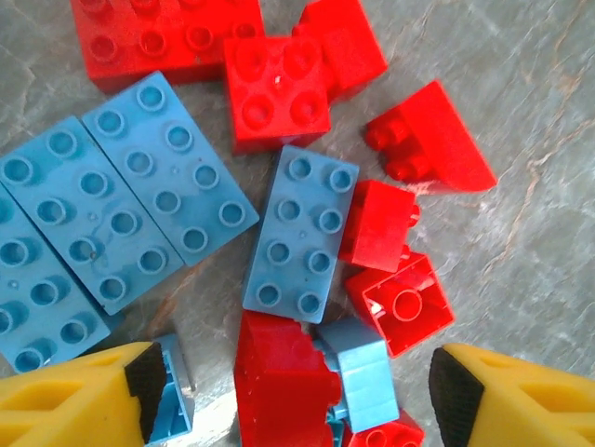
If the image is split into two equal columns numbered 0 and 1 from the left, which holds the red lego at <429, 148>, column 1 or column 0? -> column 1
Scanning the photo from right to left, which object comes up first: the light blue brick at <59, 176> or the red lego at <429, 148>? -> the red lego
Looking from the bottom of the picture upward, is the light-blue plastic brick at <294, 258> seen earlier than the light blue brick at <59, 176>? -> yes
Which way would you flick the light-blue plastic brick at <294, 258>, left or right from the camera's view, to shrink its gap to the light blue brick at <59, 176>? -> left
